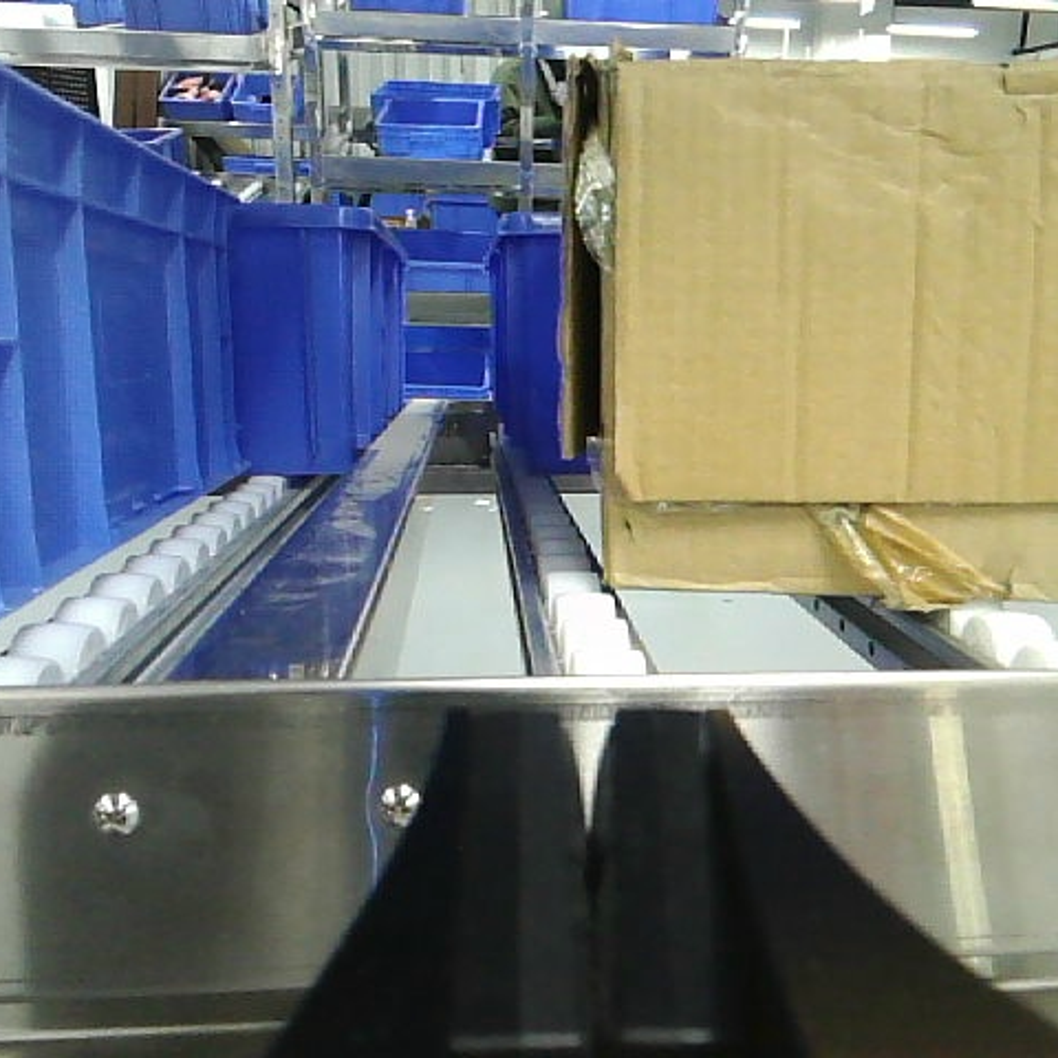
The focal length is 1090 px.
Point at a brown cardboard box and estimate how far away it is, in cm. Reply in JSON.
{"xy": [942, 307], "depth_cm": 39.1}
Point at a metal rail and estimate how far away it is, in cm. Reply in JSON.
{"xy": [146, 816], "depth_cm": 21.9}
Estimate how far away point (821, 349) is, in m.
0.392
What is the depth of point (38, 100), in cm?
34.9
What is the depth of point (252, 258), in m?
0.675
